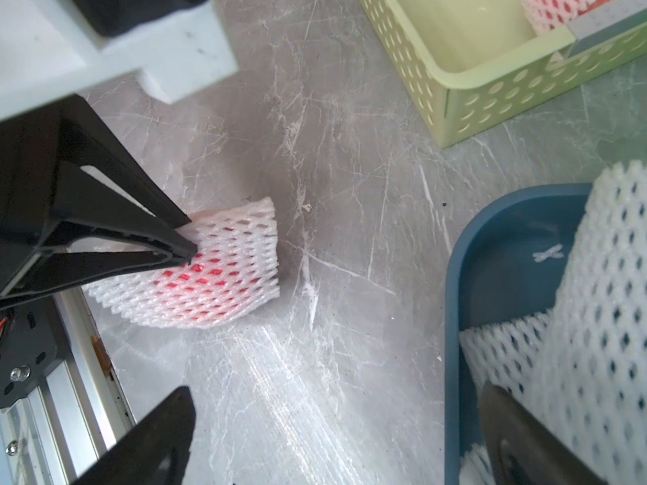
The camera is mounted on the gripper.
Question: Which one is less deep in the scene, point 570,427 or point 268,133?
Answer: point 570,427

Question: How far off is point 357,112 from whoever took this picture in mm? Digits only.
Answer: 263

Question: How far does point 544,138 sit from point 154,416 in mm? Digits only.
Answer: 261

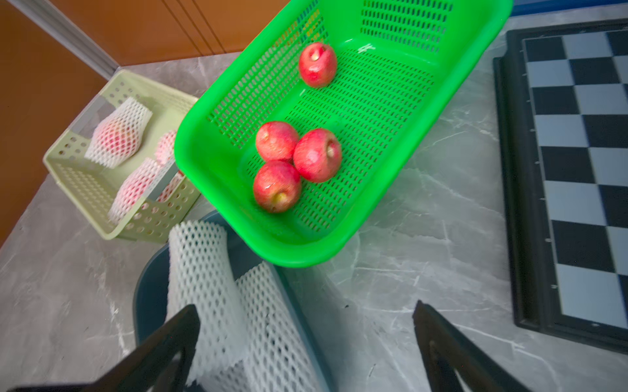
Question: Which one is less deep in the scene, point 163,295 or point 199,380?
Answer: point 199,380

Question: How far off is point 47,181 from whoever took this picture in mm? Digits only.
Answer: 520

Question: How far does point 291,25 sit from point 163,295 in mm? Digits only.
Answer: 394

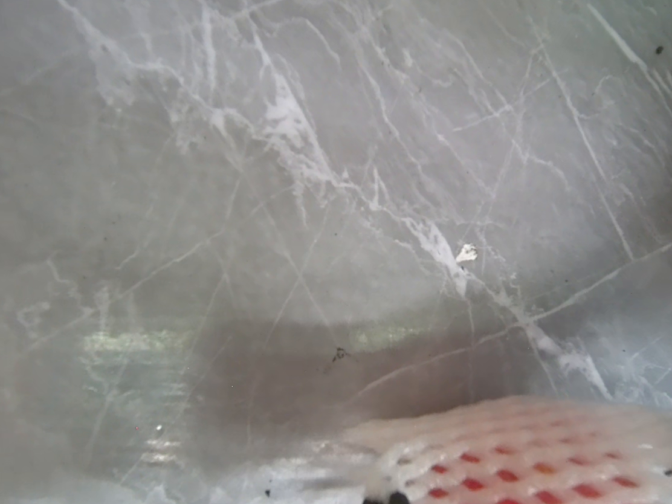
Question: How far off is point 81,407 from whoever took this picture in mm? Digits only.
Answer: 118

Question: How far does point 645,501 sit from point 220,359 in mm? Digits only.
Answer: 121

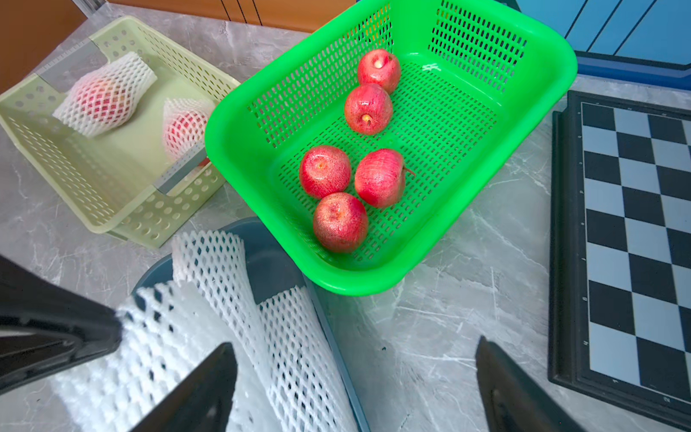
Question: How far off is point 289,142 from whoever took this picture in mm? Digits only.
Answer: 398

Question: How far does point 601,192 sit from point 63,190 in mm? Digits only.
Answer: 568

